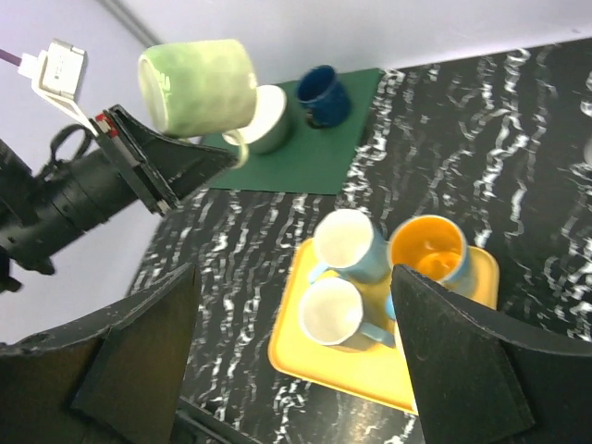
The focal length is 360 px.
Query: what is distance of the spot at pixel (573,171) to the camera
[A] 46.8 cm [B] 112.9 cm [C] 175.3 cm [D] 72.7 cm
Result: [A] 46.8 cm
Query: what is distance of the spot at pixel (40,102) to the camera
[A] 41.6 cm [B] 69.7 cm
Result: [B] 69.7 cm
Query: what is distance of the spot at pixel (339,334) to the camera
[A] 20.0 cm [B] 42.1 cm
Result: [B] 42.1 cm
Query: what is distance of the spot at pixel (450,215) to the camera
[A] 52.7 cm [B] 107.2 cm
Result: [A] 52.7 cm
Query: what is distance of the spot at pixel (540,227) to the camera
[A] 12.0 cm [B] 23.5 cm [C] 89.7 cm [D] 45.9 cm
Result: [D] 45.9 cm
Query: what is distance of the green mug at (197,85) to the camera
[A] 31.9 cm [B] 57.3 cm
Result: [A] 31.9 cm
